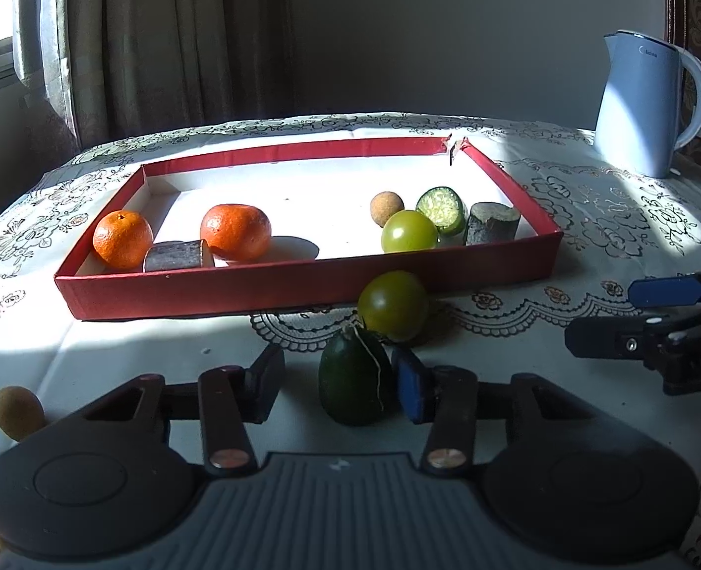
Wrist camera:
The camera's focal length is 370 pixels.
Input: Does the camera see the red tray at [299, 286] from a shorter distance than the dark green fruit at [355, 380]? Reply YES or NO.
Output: NO
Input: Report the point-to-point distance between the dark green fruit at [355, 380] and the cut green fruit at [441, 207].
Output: I get 0.144 meters.
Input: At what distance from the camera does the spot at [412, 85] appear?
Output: 1.110 meters from the camera.
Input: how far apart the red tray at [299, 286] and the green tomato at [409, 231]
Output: approx 0.073 meters
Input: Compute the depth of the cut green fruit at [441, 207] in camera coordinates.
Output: I'd estimate 0.234 meters.
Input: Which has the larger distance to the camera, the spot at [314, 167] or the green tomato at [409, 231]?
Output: My answer is the spot at [314, 167].
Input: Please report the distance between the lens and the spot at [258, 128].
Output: About 0.509 meters.
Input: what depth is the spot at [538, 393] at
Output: About 0.086 meters from the camera.
